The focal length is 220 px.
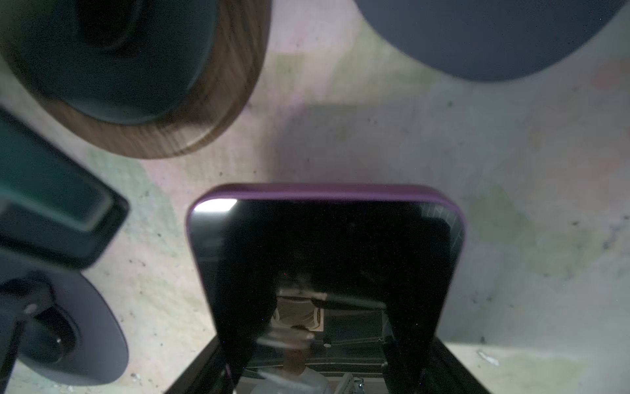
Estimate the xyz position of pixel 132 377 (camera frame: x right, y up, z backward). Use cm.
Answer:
(-10.8, -9.2, -12.6)

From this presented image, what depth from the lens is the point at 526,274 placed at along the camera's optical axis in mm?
84

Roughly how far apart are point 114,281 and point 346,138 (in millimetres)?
125

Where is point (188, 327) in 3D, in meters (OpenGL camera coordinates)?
(-0.066, -0.056, -0.110)

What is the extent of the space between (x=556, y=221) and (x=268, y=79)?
108 mm

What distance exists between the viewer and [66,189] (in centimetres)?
3.6

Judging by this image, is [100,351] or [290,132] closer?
[290,132]

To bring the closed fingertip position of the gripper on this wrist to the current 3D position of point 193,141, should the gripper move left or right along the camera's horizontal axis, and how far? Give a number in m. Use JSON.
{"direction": "left", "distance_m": 0.043}

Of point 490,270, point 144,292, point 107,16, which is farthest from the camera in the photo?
point 144,292

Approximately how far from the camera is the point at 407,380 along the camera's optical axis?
0.064 metres

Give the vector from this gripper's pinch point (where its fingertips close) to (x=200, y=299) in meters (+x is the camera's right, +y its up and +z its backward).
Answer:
(-0.055, 0.010, -0.010)

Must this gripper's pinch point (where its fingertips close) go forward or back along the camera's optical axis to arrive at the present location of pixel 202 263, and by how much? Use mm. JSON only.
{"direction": "back", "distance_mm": 35}

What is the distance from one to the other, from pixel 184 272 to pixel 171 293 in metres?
0.014

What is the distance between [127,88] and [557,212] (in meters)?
0.145

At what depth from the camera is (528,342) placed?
0.304 ft

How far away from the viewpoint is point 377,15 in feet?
0.213

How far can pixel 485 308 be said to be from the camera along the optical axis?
90 mm

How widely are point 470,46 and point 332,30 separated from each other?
0.132 ft

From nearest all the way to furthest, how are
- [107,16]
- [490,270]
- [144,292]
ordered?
[107,16], [490,270], [144,292]

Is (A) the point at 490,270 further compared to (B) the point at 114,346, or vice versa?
(B) the point at 114,346

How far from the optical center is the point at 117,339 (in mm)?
117

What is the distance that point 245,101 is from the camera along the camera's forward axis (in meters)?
0.075

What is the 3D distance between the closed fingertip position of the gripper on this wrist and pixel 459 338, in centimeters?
6.1

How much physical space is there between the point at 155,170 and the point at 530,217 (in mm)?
139

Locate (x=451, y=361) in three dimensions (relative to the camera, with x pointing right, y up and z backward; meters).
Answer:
(0.037, -0.041, -0.063)

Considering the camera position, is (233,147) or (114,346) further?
(114,346)

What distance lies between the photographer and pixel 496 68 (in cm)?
6.6
